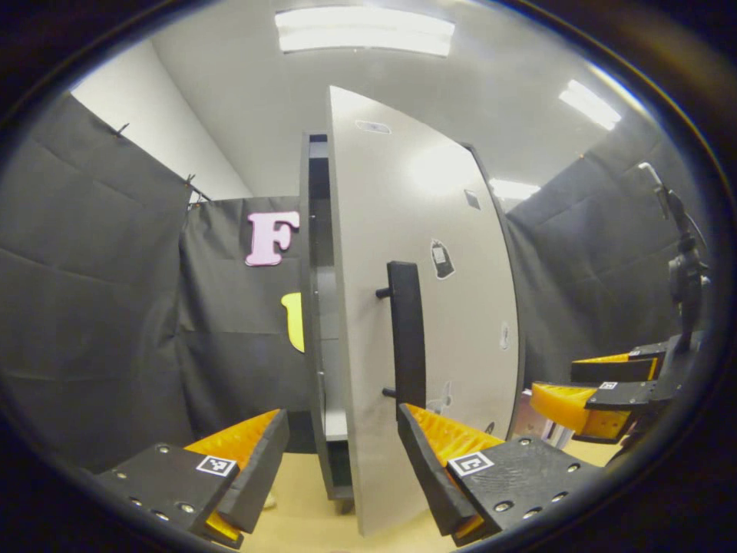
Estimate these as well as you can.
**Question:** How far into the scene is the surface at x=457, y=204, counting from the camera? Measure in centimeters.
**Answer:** 33.1 centimeters

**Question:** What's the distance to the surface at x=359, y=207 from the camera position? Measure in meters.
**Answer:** 0.233 meters

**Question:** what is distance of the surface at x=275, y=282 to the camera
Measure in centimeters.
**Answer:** 101.8 centimeters

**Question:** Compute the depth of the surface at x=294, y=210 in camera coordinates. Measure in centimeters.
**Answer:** 120.6 centimeters

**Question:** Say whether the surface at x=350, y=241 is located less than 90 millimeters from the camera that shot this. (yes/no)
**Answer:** No

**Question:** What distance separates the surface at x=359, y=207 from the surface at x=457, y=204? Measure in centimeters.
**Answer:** 17.6 centimeters

